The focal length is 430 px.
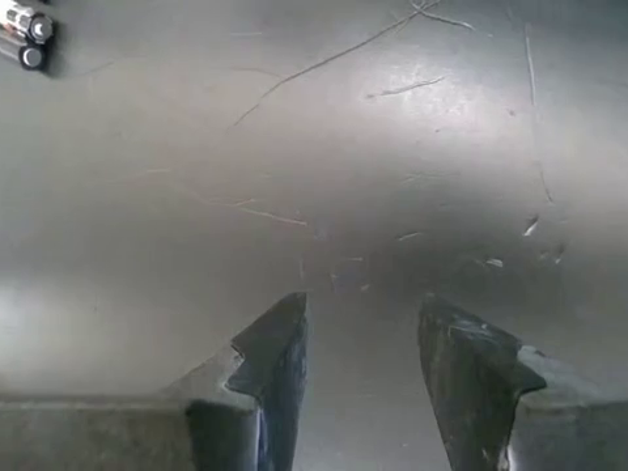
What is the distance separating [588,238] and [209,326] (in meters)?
0.16

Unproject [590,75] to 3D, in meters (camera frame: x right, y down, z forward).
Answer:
(0.097, -0.056, 0.145)

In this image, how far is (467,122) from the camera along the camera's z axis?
0.521ft

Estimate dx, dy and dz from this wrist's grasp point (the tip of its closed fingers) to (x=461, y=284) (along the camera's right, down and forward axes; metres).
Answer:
(0.045, 0.000, 0.054)

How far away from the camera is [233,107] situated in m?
0.19

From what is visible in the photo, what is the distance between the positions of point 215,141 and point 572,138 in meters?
0.14

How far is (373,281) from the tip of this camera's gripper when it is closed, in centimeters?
6.5

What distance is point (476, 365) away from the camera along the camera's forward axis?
70mm

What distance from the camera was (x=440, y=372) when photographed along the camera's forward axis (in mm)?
86

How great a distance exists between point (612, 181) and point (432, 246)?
0.07 m

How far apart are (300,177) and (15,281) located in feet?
0.58

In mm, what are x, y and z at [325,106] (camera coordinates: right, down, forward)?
(5, -53, 175)

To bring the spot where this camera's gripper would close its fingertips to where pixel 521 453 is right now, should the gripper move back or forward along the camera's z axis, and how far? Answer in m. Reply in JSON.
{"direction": "back", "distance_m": 0.051}

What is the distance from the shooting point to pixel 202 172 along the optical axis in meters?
0.19

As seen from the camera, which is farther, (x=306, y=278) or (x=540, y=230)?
(x=306, y=278)

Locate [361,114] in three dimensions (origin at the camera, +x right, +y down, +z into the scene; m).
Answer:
(0.019, -0.049, 0.171)

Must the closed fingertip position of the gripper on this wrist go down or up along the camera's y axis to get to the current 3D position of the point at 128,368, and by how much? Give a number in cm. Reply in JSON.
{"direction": "down", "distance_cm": 4.8}

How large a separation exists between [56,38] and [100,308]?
0.14 meters

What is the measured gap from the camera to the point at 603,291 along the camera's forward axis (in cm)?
14.8

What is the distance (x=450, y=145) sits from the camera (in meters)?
0.16

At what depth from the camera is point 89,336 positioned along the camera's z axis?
8.68 inches

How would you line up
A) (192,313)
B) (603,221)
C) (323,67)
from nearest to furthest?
1. (603,221)
2. (323,67)
3. (192,313)

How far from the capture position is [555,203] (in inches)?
5.96

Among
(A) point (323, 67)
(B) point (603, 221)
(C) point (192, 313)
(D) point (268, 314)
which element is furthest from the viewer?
(C) point (192, 313)

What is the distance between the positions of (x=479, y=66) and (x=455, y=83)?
10 mm

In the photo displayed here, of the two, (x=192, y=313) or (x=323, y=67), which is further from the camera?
(x=192, y=313)
